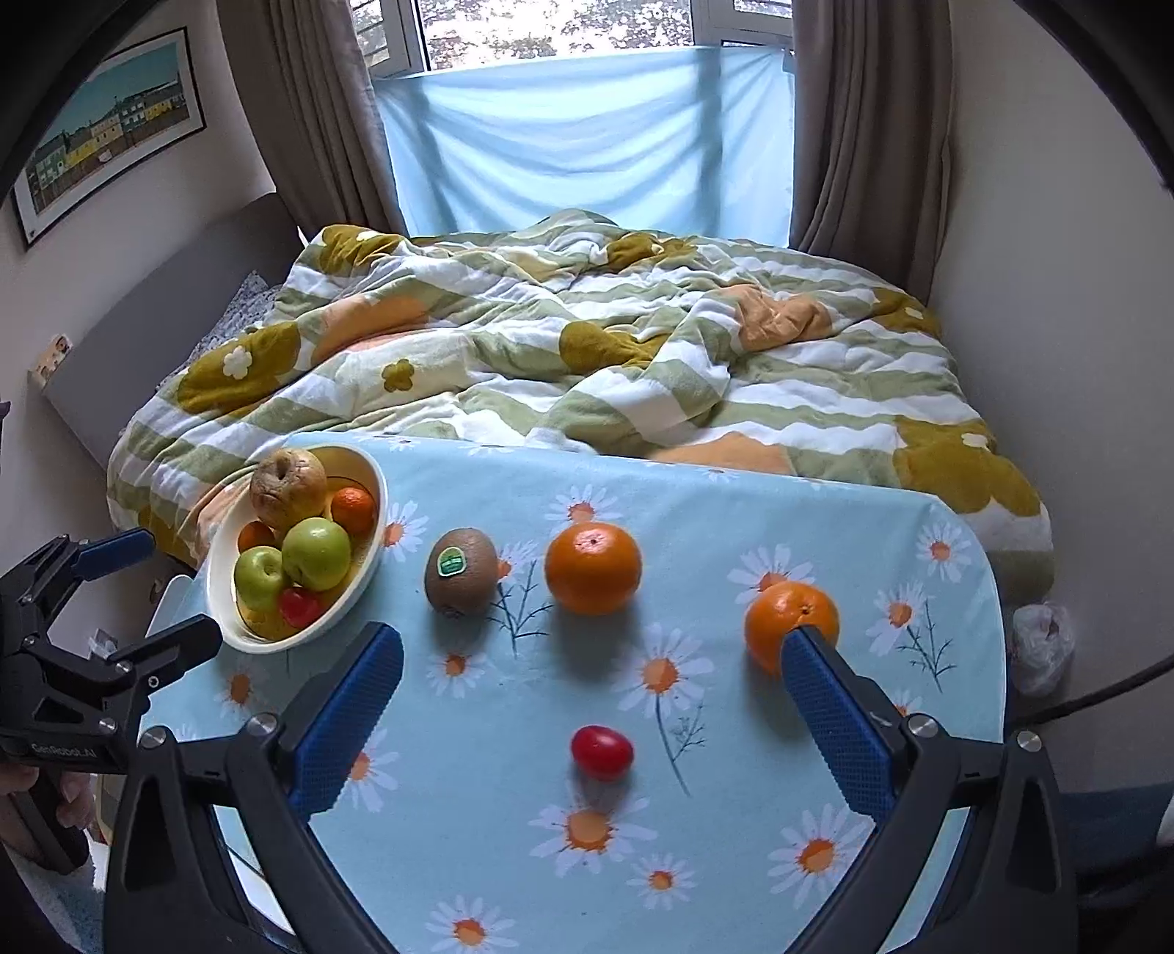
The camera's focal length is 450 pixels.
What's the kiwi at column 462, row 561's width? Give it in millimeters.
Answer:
47 mm, roughly.
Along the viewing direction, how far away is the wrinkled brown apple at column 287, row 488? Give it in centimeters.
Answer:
30.0 cm from the camera.
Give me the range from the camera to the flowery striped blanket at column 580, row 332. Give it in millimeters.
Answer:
I'd estimate 708 mm.
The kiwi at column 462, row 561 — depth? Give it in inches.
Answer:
I'd estimate 10.8 in.
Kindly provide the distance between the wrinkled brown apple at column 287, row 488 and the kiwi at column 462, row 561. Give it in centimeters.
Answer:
Estimated: 16.8 cm.
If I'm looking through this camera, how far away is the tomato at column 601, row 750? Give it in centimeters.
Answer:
Depth: 21.1 cm.
